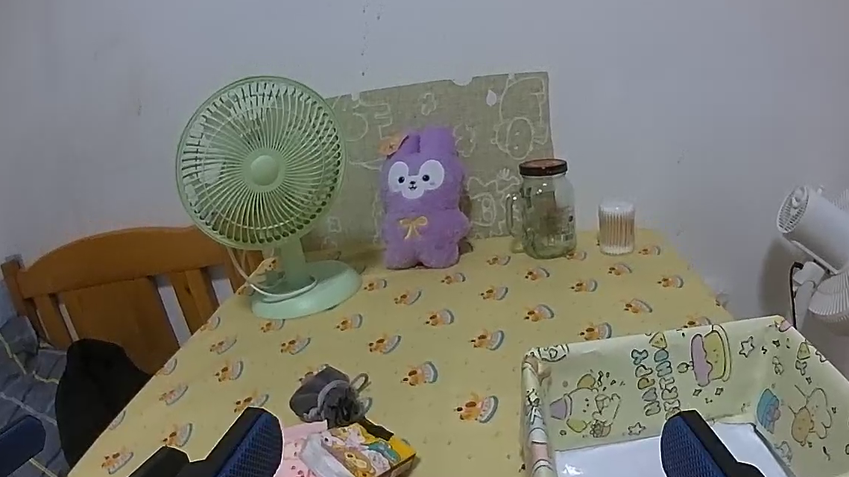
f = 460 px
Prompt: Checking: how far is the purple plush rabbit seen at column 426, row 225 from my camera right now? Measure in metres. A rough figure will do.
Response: 0.68 metres.

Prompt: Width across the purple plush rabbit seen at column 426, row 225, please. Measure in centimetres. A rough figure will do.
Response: 12 centimetres.

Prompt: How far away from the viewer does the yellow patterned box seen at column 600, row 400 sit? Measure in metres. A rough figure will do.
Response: 0.30 metres.

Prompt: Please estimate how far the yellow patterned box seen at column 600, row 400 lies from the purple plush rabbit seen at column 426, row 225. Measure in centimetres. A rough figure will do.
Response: 44 centimetres.

